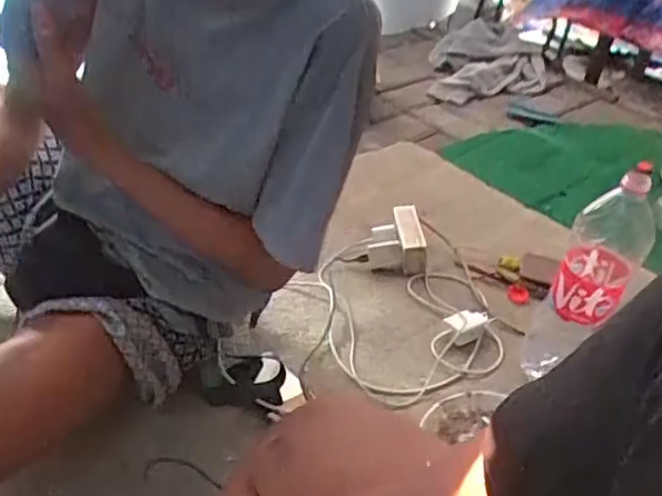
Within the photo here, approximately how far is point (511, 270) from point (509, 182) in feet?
0.996

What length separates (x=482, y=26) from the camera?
6.893 feet

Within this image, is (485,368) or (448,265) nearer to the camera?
(485,368)

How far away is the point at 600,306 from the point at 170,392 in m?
0.523

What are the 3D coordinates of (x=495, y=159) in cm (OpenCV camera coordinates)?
(34.0, -18.3, 142.0)

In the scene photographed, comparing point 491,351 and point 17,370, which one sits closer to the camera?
point 17,370

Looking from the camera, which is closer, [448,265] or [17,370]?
[17,370]

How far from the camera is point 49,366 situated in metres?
0.697

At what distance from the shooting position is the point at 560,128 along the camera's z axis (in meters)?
1.578

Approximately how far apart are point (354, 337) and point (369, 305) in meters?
0.075

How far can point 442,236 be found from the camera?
46.38 inches

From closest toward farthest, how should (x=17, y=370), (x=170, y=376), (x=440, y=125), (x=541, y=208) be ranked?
(x=17, y=370)
(x=170, y=376)
(x=541, y=208)
(x=440, y=125)

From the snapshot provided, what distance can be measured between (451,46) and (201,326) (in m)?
1.358

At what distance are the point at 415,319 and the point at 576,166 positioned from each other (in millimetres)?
636

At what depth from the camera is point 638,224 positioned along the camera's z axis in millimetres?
790

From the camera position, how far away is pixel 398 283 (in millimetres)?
1083

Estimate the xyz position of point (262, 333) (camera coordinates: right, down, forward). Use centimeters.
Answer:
(-9.6, 11.8, 94.6)

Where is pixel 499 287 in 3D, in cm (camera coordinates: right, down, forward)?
(26.7, 6.3, 109.2)

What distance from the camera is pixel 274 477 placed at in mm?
588

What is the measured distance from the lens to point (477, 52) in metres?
1.940

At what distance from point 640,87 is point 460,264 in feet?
4.789

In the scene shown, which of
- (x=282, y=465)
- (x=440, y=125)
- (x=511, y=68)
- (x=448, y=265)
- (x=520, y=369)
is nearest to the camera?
(x=282, y=465)

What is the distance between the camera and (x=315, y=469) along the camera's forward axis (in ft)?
1.945
